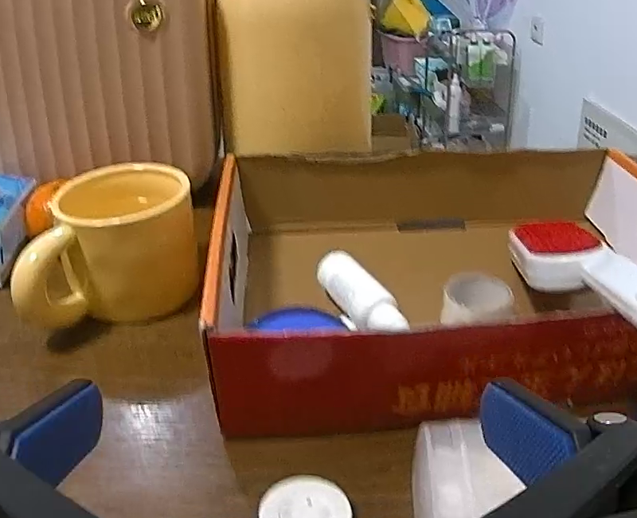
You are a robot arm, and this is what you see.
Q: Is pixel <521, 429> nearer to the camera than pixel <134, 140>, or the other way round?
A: pixel <521, 429>
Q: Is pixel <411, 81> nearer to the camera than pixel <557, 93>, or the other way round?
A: pixel <557, 93>
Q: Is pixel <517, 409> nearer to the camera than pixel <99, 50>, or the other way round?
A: pixel <517, 409>
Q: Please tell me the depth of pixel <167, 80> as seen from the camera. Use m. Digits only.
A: 0.464
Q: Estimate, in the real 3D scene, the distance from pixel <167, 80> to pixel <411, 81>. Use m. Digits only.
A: 2.226
